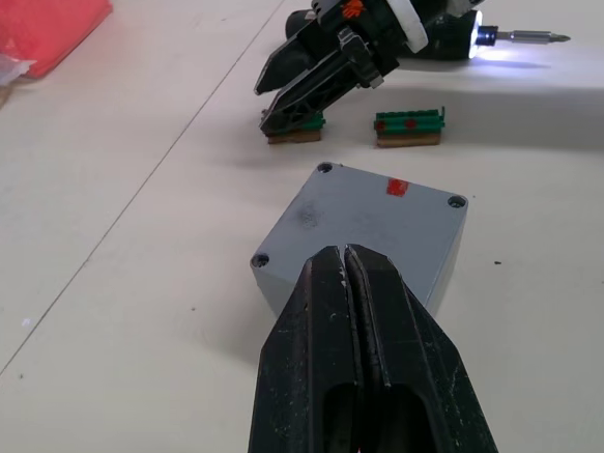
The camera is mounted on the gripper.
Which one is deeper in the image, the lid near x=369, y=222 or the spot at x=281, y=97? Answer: the spot at x=281, y=97
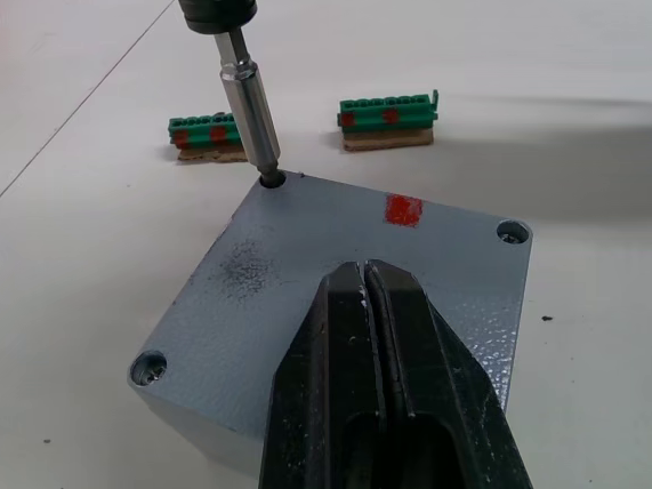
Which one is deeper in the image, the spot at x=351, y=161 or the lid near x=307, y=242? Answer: the spot at x=351, y=161
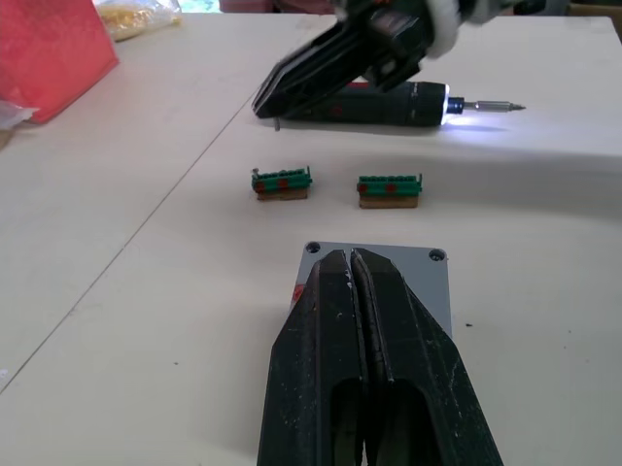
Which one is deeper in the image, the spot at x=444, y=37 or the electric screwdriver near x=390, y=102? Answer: the electric screwdriver near x=390, y=102
